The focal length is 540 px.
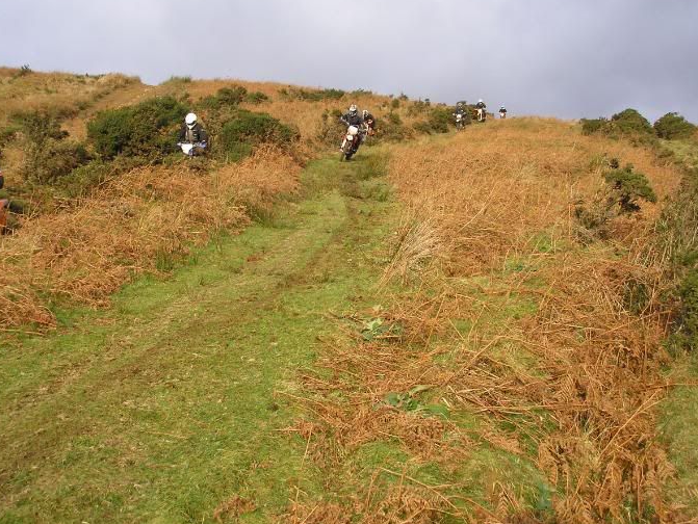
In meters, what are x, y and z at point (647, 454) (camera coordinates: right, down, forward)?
(2.14, 1.38, 4.07)

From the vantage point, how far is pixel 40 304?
18.4 feet

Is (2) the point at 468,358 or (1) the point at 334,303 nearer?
(2) the point at 468,358

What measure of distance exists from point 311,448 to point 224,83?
28578 millimetres

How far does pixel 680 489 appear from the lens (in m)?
3.79

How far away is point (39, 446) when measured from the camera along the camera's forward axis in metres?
3.69

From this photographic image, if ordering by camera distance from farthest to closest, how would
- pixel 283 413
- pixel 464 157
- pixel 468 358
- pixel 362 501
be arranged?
pixel 464 157 → pixel 468 358 → pixel 283 413 → pixel 362 501

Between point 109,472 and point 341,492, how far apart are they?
1.52m

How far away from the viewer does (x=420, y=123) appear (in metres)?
27.0

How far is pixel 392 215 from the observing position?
405 inches

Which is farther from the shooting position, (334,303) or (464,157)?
(464,157)

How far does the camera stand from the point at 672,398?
4.77 meters

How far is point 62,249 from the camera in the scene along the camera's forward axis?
22.5ft

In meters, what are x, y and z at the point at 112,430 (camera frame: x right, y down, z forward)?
(-1.73, 1.24, 3.94)

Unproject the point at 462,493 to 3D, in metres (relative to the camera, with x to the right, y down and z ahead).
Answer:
(0.73, 1.49, 3.58)

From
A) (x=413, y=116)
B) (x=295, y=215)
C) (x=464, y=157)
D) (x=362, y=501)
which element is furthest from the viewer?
(x=413, y=116)

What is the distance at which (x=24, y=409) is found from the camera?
4.10 metres

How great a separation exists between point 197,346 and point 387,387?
76.0 inches

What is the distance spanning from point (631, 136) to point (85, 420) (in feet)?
75.4

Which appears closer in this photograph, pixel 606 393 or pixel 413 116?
pixel 606 393

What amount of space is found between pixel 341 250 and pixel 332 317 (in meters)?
2.57

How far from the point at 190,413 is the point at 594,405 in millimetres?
3195

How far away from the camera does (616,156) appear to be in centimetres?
1508
